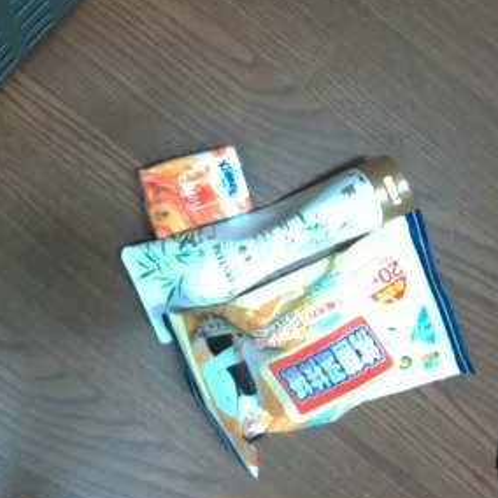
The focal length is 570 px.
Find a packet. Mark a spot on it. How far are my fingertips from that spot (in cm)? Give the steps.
Where the fingertips would meet: at (186, 424), depth ≈ 9.5 cm
Packet: at (339, 335), depth ≈ 41.7 cm
Forward = object depth - fingertip depth = 41.7 - 9.5 = 32.2 cm
Right of the fingertips ≈ 10.8 cm
Down from the fingertips ≈ 4.9 cm
Distance = √(forward² + right² + down²) = √(32.2² + 10.8² + 4.9²) = 34.3 cm
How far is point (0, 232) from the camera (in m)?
0.431
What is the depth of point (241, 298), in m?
0.422
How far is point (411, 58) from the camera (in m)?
0.464
